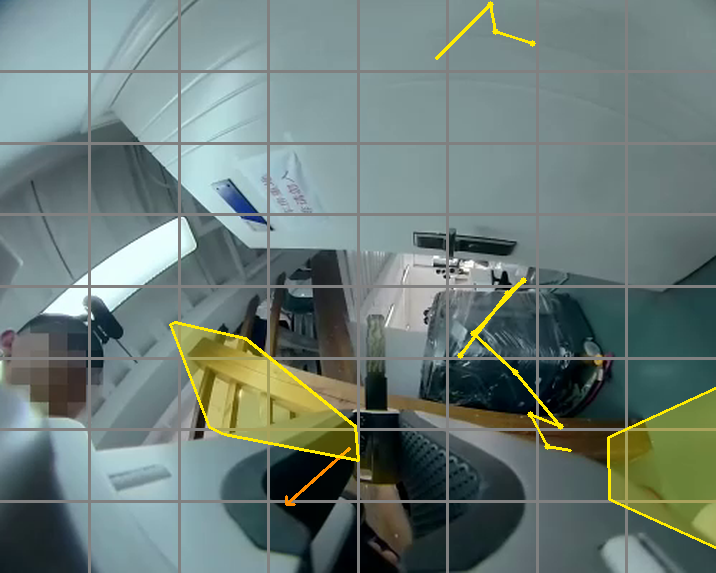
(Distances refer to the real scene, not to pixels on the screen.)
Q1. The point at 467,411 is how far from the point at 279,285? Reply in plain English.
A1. Roughly 159.5 centimeters.

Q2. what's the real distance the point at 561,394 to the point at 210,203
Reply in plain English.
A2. Just about 207.1 centimeters.

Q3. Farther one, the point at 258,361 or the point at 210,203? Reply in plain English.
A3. My answer is the point at 258,361.

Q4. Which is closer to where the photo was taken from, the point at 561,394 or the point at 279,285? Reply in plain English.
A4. The point at 561,394 is the nearer one.

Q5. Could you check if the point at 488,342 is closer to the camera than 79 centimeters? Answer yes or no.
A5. no

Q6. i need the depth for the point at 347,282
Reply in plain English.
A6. 330.1 centimeters.

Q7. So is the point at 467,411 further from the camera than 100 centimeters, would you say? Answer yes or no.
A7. no

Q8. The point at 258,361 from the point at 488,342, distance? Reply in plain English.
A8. ~118.6 centimeters

